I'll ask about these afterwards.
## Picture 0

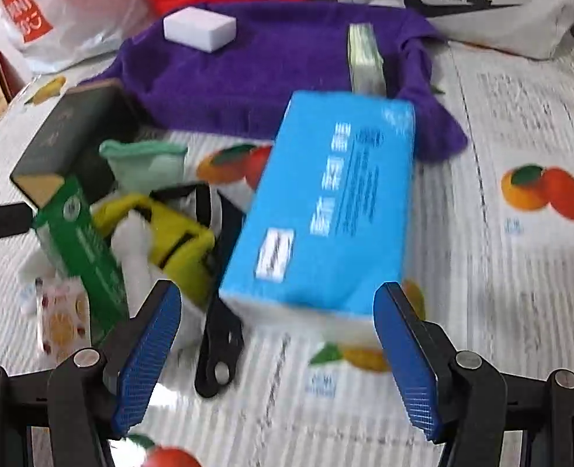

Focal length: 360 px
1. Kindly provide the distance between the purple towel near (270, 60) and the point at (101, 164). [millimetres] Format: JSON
{"estimate_mm": 212}
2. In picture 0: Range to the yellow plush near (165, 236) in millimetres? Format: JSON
{"estimate_mm": 235}
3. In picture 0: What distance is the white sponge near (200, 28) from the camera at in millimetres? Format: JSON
{"estimate_mm": 362}
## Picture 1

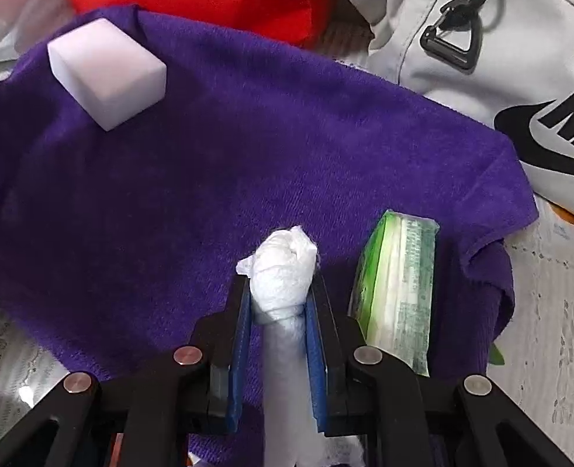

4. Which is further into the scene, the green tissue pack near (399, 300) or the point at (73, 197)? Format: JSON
{"estimate": "point at (73, 197)"}
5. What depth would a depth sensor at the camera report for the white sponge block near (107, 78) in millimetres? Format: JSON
{"estimate_mm": 184}
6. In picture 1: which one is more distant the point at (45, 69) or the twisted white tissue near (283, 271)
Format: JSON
{"estimate": "point at (45, 69)"}
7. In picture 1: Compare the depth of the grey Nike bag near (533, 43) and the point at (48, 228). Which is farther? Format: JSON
{"estimate": "point at (48, 228)"}
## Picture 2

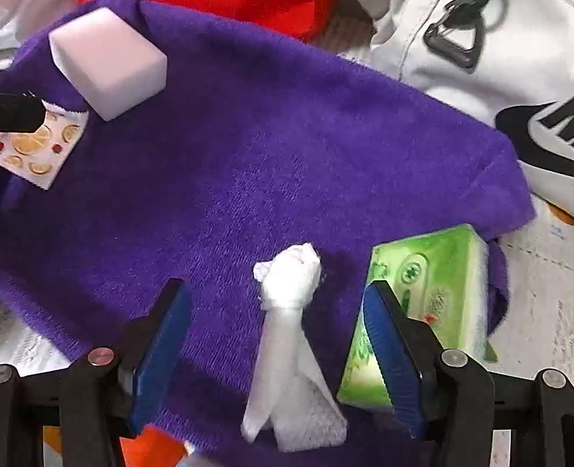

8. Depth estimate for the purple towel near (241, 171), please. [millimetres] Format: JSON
{"estimate_mm": 197}
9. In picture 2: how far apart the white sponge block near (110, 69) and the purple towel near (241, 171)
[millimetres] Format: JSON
{"estimate_mm": 104}
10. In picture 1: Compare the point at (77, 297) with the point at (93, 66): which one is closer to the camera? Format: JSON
{"estimate": "point at (77, 297)"}
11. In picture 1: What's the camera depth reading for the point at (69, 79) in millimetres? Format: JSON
{"estimate_mm": 191}
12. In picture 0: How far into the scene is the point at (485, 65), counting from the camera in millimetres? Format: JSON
{"estimate_mm": 323}
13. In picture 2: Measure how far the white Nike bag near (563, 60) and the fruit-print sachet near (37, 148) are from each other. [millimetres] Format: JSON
{"estimate_mm": 310}
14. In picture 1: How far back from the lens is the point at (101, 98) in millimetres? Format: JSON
{"estimate_mm": 180}
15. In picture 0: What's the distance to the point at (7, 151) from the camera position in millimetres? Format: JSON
{"estimate_mm": 373}
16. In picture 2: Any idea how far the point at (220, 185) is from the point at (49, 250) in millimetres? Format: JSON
{"estimate_mm": 104}
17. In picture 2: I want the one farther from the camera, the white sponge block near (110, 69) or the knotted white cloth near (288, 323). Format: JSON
{"estimate": "white sponge block"}
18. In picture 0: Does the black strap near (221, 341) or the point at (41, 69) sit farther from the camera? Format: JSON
{"estimate": "point at (41, 69)"}
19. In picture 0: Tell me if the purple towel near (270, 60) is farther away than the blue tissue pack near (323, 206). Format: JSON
{"estimate": true}
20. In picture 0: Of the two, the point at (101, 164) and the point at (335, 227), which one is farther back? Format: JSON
{"estimate": "point at (101, 164)"}
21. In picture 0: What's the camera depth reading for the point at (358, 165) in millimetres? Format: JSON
{"estimate_mm": 196}
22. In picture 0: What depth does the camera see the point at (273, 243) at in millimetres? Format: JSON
{"estimate_mm": 180}
